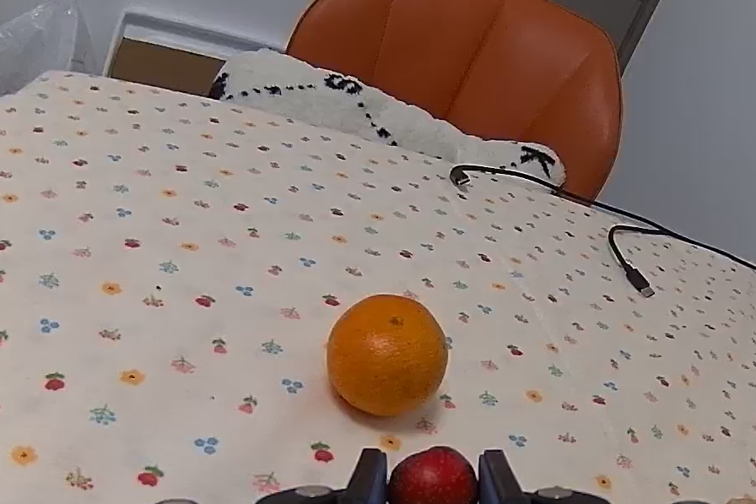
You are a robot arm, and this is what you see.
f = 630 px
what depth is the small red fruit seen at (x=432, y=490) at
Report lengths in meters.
0.138
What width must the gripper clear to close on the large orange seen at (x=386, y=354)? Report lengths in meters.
0.042
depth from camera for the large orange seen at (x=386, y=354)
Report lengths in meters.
0.203
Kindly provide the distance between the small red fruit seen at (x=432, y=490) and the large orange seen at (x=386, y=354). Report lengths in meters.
0.072
